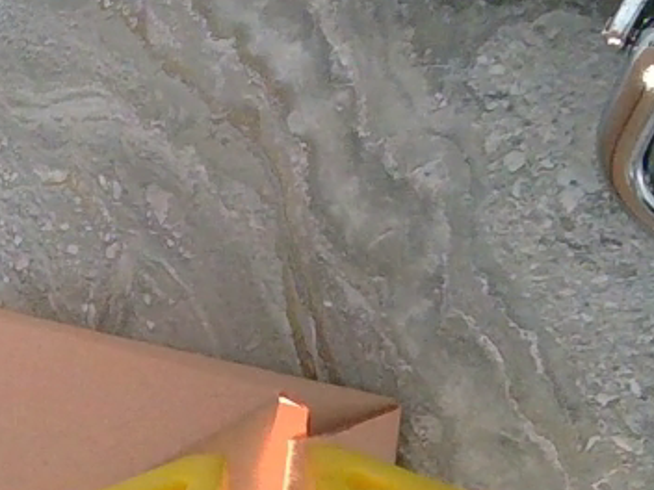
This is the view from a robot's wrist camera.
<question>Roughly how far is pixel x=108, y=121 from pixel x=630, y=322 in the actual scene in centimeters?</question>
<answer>The distance is about 14.0 centimetres.</answer>
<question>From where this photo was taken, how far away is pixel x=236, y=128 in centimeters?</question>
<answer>Looks like 17.9 centimetres.</answer>
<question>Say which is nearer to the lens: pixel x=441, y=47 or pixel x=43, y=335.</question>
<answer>pixel x=441, y=47</answer>
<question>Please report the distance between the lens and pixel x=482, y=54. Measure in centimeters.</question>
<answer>Looks like 15.0 centimetres.</answer>
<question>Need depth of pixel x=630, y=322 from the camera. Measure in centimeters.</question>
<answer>It's about 13.8 centimetres away.</answer>
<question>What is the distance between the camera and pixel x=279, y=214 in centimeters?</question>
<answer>The camera is 17.3 centimetres from pixel x=279, y=214.</answer>
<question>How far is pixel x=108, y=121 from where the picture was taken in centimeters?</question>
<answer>19.9 centimetres or so.</answer>
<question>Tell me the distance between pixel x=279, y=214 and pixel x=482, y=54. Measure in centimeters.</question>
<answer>Roughly 5.8 centimetres.</answer>
